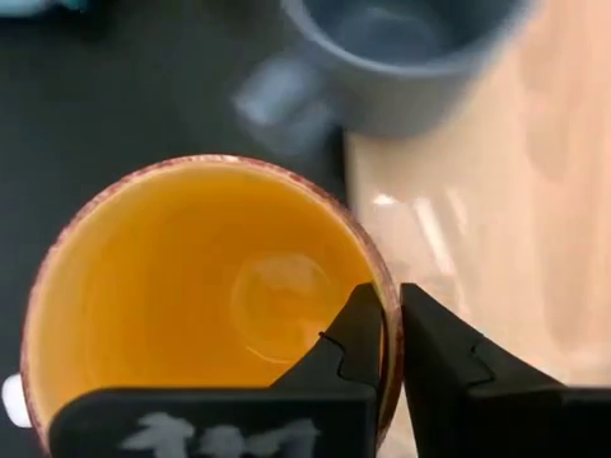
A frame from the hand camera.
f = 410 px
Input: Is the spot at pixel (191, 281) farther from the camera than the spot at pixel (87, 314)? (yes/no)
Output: Yes.
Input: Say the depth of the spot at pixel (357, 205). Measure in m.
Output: 0.234 m or so.
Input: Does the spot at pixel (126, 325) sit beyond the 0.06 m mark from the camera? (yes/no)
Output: Yes.
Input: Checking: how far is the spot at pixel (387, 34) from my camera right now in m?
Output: Estimated at 0.235 m.
